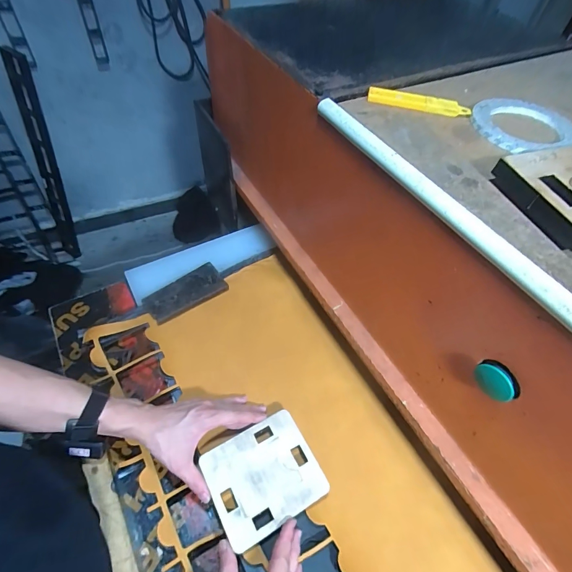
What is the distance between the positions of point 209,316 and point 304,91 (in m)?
0.404

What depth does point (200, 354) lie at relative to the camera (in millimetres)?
602

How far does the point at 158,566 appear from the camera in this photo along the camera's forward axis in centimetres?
45.3

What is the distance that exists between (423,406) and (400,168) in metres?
0.316

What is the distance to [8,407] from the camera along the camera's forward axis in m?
0.384

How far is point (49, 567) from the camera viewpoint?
0.275m

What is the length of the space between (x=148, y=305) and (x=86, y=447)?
252mm

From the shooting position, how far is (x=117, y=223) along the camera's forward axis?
2.016 meters

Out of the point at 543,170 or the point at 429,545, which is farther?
the point at 429,545

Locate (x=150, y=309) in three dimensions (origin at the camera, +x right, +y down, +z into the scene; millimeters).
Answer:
(-248, 44, 631)

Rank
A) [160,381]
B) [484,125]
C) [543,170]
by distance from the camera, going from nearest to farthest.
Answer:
[543,170]
[484,125]
[160,381]

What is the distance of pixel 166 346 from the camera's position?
1.964ft

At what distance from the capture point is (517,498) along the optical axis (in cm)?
38.7

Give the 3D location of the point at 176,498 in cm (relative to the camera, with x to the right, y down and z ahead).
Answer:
(-15.6, 30.4, 49.3)

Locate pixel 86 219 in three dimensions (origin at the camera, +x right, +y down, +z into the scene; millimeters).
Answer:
(-1139, -381, 1973)

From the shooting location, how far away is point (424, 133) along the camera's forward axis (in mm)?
406

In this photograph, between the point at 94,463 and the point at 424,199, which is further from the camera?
the point at 94,463

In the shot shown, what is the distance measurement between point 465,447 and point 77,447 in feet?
1.661

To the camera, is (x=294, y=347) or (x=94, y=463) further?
(x=294, y=347)

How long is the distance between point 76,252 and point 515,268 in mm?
2073

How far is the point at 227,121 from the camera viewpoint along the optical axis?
0.798 metres

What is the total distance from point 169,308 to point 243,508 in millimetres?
348

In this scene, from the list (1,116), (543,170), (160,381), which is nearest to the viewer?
(543,170)
